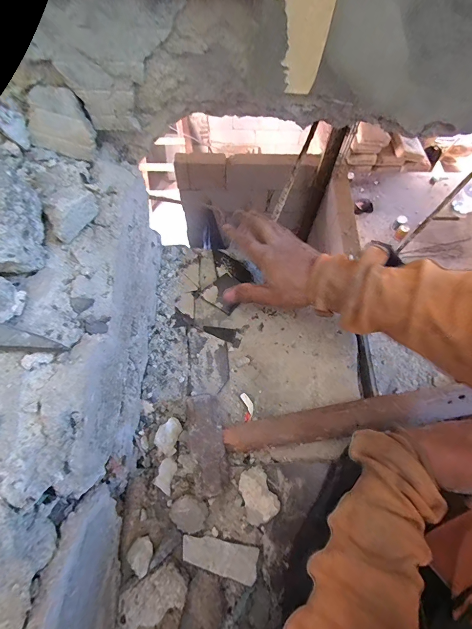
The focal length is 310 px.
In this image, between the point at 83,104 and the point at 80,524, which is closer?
the point at 80,524

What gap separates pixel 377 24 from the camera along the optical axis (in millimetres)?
213

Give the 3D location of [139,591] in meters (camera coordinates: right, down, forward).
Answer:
(-0.085, 0.245, 0.271)

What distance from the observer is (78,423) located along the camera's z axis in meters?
0.20

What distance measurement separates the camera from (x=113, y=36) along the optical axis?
0.730ft

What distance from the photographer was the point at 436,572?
356 millimetres

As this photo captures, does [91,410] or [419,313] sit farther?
[419,313]

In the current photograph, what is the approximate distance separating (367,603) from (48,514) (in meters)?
0.24

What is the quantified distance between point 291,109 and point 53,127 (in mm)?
205

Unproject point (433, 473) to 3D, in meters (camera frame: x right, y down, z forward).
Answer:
(0.171, 0.138, 0.265)

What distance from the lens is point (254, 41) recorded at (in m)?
0.22

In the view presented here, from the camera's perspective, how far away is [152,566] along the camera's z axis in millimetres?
280

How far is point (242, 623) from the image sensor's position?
279 mm

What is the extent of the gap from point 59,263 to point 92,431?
12.8 cm

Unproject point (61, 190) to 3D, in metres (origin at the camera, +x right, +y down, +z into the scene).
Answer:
(-0.136, -0.096, 0.248)

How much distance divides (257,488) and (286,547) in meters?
0.06

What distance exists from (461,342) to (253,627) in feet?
1.04

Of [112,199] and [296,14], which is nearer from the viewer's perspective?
[296,14]

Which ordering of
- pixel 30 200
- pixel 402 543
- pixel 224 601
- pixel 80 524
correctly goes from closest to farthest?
pixel 80 524 → pixel 30 200 → pixel 402 543 → pixel 224 601

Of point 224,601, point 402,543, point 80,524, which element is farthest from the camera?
point 224,601

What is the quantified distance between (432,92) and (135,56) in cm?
23.2

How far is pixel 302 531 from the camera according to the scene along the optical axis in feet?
1.03

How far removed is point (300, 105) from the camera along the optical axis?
0.899 ft
